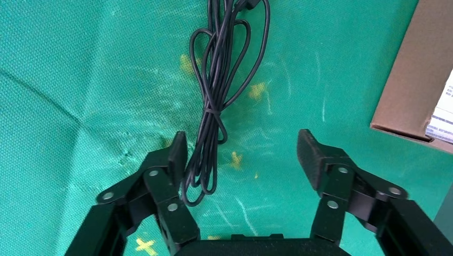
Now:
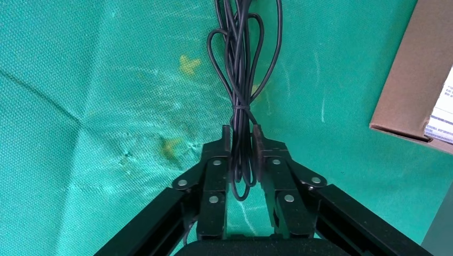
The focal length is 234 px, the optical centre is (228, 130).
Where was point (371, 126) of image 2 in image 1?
[371, 126]
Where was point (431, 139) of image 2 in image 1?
[433, 139]
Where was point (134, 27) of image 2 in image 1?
[134, 26]
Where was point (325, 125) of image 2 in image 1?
[326, 124]
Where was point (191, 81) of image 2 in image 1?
[191, 80]
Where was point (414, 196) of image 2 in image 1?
[414, 195]
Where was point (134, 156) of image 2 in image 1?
[134, 156]
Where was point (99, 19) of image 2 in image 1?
[98, 17]
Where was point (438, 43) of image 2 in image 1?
[440, 42]
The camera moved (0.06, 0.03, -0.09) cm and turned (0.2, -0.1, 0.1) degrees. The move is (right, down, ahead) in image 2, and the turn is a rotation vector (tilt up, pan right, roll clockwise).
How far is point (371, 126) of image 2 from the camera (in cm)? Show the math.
Same point in image 1: (371, 126)
Lens distortion: small
Corrected for the turn = (371, 126) rotated by (-0.2, 0.1, -0.1) degrees = (372, 127)
Parallax in x = 372 − 371 = 1 px, too small to triangulate
Depth ≈ 22.6 cm
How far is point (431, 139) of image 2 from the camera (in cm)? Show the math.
Same point in image 1: (433, 139)
Lens distortion: small
Corrected for the turn = (433, 139) rotated by (-0.2, 0.1, -0.1) degrees = (434, 139)
Parallax in x = 434 − 431 = 3 px, too small to triangulate
Depth ≈ 19.0 cm
